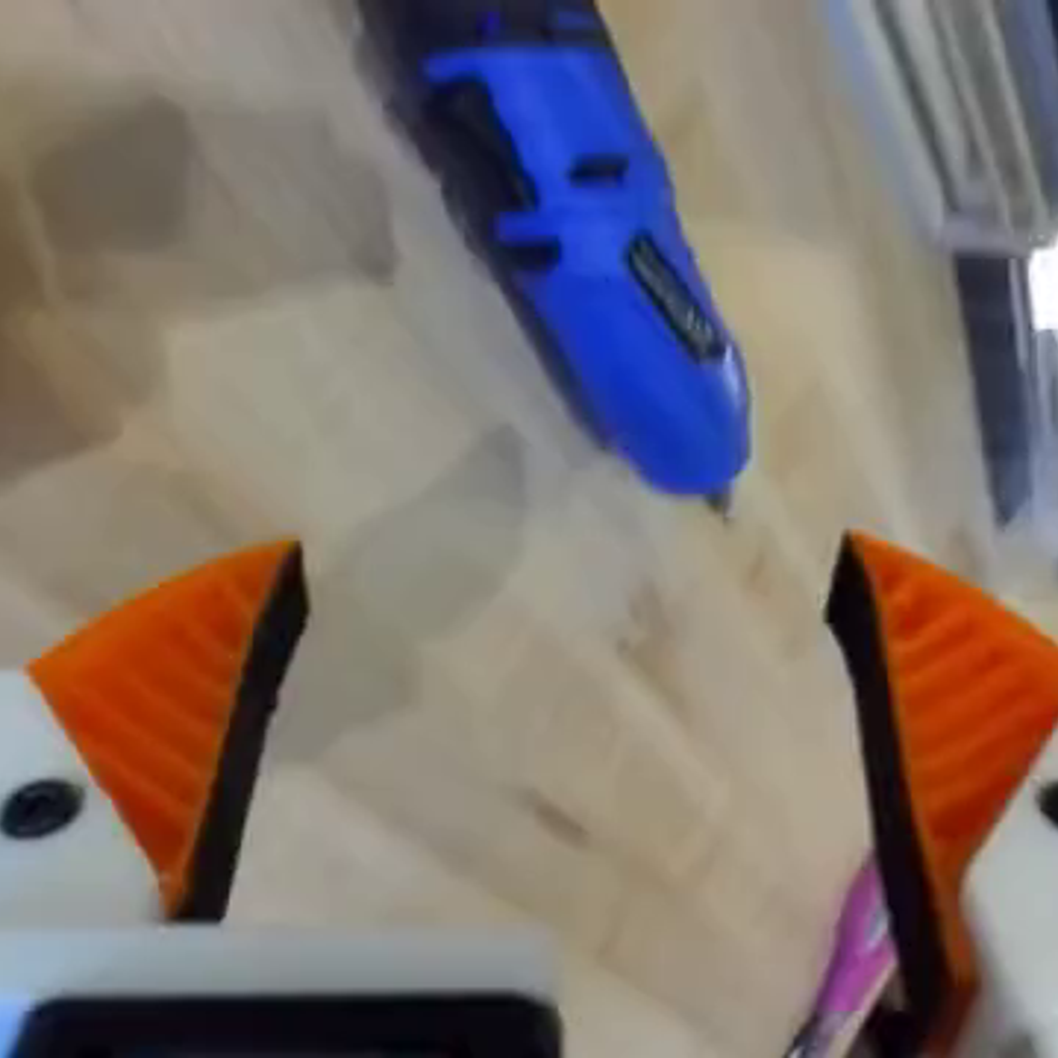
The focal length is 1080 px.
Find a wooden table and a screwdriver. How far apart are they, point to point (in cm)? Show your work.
Wooden table: at (330, 442), depth ≈ 26.7 cm
Screwdriver: at (580, 251), depth ≈ 25.4 cm
Offset across the image ≈ 7.6 cm
Depth offset = 26.7 - 25.4 = 1.3 cm
Total distance = sqrt(offset across the image^2 + depth offset^2) = sqrt(7.6^2 + 1.3^2) = 7.7 cm
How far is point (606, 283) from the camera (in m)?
0.261
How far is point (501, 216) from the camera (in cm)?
25.3
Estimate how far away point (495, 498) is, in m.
0.310
